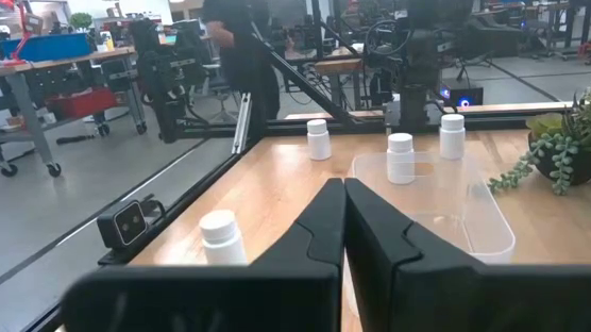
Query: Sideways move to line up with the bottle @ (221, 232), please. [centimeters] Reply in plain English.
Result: Taken left-right from the claw, the bottle @ (221, 232) is located 10.2 centimeters to the left.
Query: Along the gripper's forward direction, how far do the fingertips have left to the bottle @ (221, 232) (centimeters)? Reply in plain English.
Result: Ignoring sideways offset, the bottle @ (221, 232) is ahead of the fingertips along the tool axis by 18.6 centimeters.
